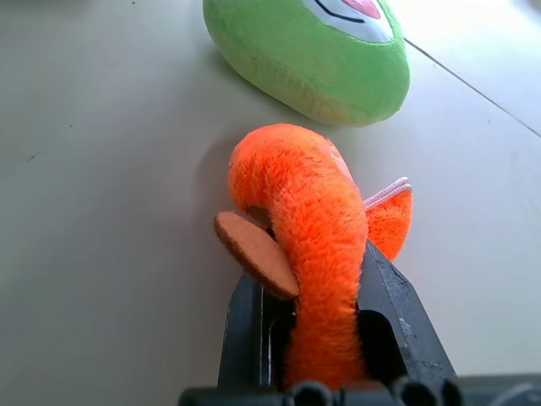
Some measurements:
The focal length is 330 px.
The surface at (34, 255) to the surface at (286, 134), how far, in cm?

7.5cm

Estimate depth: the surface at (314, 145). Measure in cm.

8.3cm

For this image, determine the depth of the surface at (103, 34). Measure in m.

0.122m

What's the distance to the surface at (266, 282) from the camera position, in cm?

6.3cm

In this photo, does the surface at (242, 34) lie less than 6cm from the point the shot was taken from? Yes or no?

no

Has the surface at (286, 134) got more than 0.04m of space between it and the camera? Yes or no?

yes

